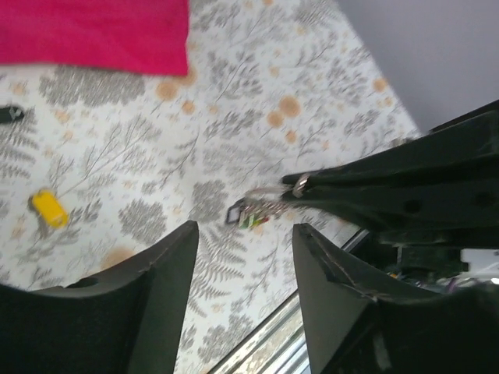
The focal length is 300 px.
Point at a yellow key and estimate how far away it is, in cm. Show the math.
Position in the image: (45, 204)
Edges: (37, 192), (62, 227)
Size in pixels = sqrt((62 - 37)^2 + (227 - 192)^2) = 43 px
Physical size: about 4.9 cm
Depth = focal length * physical size / size in pixels = 300 * 4.9 / 43 = 34.2 cm
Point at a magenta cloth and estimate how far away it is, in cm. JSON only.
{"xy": [137, 37], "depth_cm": 42.8}
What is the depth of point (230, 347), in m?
0.41
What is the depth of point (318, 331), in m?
0.10
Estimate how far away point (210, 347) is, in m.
0.40
